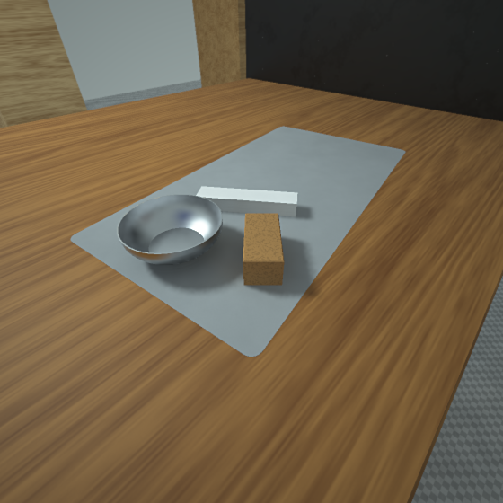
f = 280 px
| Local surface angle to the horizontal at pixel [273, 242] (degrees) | 0 |
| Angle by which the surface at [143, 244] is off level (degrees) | 35 |
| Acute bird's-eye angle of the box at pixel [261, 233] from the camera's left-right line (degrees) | 90 |
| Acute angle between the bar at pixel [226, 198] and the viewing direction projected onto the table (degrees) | 81 |
